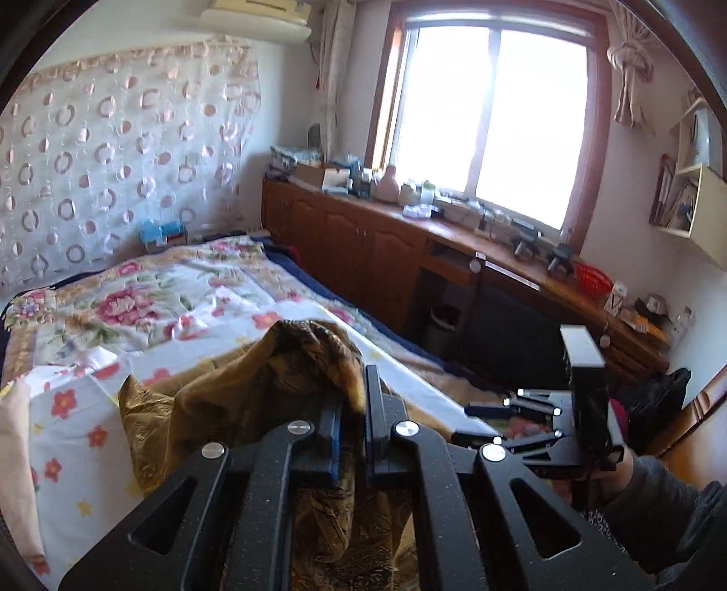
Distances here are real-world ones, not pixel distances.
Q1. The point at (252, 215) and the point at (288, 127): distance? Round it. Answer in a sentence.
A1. That's roughly 0.8 m.

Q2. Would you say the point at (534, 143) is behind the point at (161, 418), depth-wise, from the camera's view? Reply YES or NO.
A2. YES

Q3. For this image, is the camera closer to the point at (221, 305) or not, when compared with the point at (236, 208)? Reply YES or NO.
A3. YES

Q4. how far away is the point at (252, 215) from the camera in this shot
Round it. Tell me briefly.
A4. 2.1 m or so.

